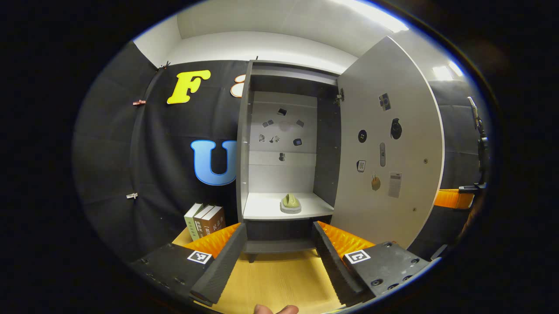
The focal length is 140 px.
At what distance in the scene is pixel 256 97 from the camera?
72.6 centimetres

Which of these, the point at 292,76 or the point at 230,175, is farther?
the point at 230,175

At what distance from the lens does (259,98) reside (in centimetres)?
73.0

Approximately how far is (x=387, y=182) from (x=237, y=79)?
3.431 feet

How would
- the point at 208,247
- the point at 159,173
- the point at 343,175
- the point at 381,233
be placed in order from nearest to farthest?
the point at 208,247, the point at 381,233, the point at 343,175, the point at 159,173

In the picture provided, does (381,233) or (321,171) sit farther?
(321,171)

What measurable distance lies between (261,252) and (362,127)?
64.3 centimetres

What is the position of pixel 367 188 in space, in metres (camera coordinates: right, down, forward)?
(0.252, 0.093, 0.332)

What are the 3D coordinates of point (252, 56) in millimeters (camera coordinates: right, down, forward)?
(-207, -933, 805)

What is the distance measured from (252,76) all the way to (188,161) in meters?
0.666

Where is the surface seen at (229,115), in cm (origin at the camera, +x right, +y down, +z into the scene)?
(-31.5, -31.6, 81.5)

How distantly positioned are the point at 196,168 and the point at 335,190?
2.601 feet

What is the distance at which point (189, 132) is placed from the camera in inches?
29.08

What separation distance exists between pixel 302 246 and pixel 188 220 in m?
0.513

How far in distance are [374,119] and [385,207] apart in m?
0.270

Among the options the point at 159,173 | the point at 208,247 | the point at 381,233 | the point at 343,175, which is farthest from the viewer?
the point at 159,173

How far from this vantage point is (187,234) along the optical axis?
616mm

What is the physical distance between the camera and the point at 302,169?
78.4 centimetres

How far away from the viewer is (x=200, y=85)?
0.727 metres

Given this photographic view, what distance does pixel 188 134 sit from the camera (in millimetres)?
737

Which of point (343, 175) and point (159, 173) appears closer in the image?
point (343, 175)

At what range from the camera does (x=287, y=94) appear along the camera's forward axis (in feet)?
2.470

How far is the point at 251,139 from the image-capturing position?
733 mm
